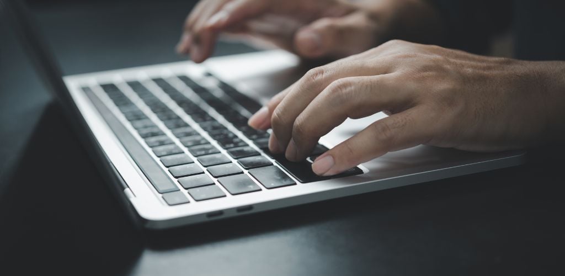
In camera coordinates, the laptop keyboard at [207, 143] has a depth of 22.6 inches.
